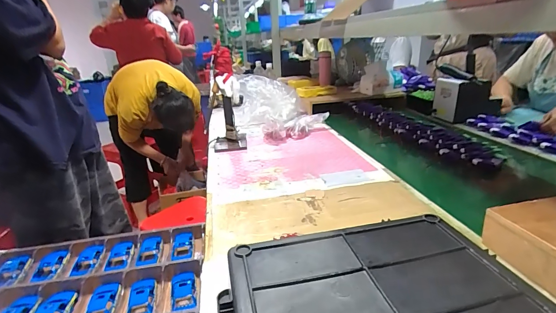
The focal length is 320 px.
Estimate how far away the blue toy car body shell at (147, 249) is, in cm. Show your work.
Opposite edges: (153, 236), (146, 265)
Actual size ≈ 7.6 cm
Size in the image = √((153 − 146)² + (265 − 236)²) = 30 px
Distance from the camera = focal length × actual size ÷ size in the image = 320 × 7.6 ÷ 30 = 81.1 cm
